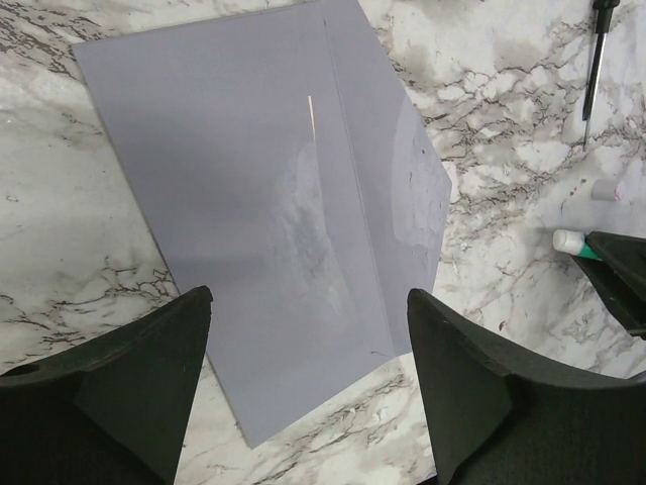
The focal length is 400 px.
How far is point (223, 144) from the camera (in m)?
0.183
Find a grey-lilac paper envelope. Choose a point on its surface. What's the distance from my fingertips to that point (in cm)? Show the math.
Where the fingertips would meet: at (308, 297), depth: about 14.9 cm
Grey-lilac paper envelope: at (286, 174), depth: about 20.3 cm
Forward = object depth - fingertip depth = 20.3 - 14.9 = 5.4 cm
Right of the fingertips: about -1.4 cm
Down from the fingertips: about -5.6 cm
Distance = sqrt(forward^2 + right^2 + down^2) = sqrt(5.4^2 + (-1.4)^2 + (-5.6)^2) = 7.9 cm
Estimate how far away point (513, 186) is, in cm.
31.1
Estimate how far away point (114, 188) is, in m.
0.163
